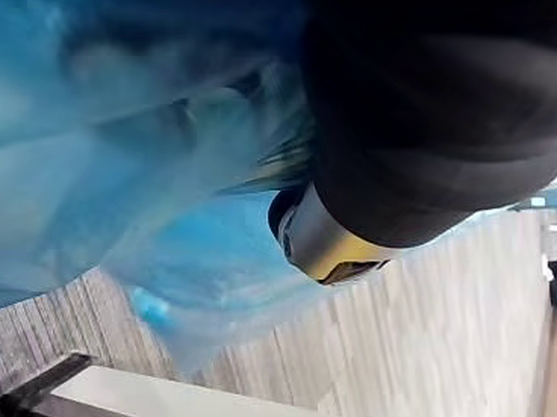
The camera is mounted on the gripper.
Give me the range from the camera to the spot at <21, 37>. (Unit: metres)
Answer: 0.104 metres
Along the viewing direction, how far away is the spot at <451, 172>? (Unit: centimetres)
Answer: 7.9 centimetres
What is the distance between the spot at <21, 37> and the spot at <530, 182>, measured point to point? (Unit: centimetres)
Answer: 11.0 centimetres
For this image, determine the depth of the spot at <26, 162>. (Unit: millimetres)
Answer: 114 millimetres
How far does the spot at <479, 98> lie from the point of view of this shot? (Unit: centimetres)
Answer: 6.5 centimetres
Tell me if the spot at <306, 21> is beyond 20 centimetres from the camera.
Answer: nope
